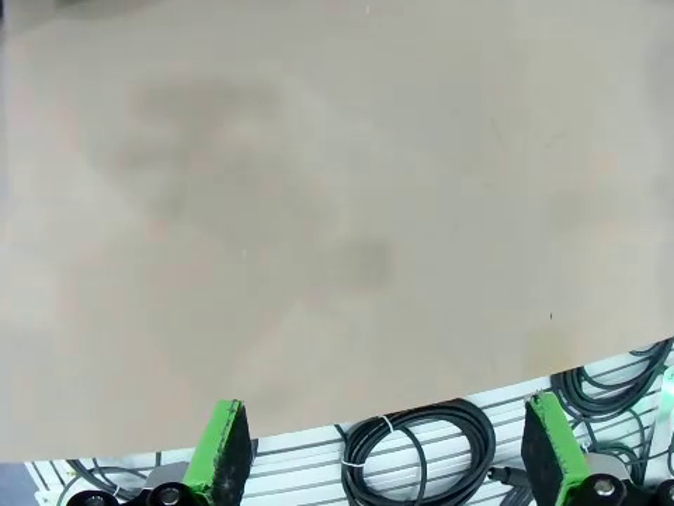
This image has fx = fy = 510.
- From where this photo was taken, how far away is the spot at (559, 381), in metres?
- about 0.534 m
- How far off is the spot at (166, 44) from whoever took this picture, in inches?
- about 11.0 in
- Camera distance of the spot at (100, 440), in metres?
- about 0.349 m
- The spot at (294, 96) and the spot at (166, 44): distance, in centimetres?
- about 8.6 cm
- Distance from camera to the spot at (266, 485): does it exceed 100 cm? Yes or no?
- no
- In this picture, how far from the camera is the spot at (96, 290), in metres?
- about 0.318 m
